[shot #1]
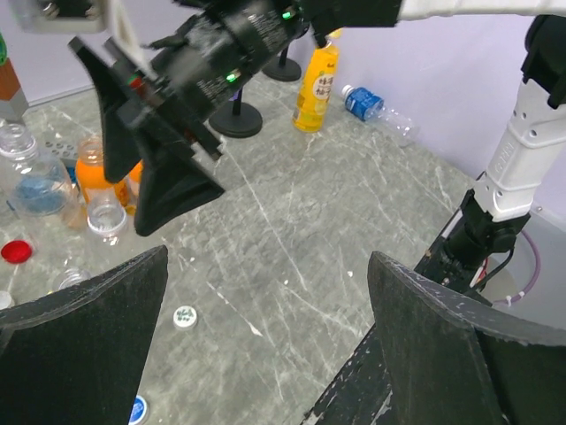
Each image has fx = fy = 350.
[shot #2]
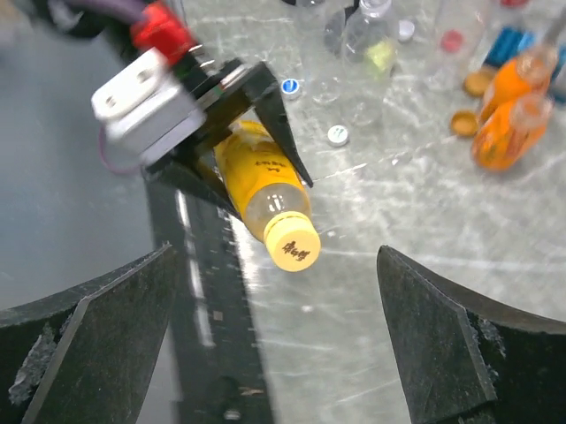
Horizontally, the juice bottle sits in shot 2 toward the right.
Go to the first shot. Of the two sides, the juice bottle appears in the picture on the left.
